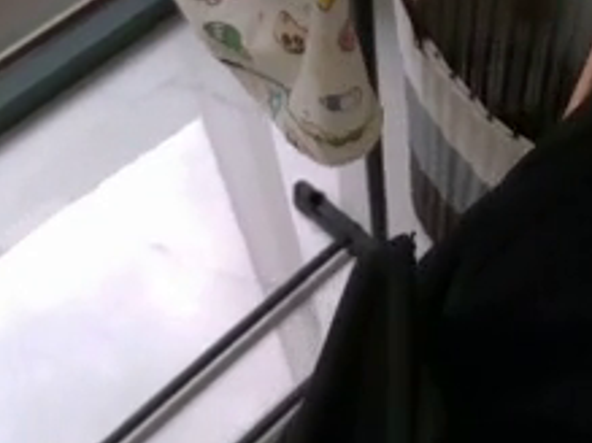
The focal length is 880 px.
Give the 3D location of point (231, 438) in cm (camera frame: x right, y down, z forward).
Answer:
(-8.7, 30.0, 120.0)

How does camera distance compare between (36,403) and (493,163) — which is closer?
(493,163)

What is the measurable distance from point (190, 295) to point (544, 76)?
649mm

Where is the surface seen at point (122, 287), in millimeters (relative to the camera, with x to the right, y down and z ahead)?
(-252, 102, 1327)

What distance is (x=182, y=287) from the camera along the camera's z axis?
51.85 inches

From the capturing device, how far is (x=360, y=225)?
1314mm

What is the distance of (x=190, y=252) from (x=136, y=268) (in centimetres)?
8.3

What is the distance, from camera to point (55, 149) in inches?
58.03

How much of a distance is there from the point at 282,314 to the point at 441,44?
18.62 inches

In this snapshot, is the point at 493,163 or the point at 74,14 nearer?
the point at 493,163

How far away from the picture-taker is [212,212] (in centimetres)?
138.1

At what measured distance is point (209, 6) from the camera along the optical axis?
74.8 cm

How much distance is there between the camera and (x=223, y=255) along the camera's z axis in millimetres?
1338

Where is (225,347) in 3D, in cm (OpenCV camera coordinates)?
(-9.7, 18.1, 125.3)

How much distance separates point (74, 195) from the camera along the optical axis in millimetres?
1421

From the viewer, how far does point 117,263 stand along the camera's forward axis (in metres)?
1.35

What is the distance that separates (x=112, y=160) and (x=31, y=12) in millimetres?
292

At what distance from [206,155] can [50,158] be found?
0.827 ft

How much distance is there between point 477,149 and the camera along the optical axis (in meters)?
0.99

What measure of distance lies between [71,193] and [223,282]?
298 millimetres
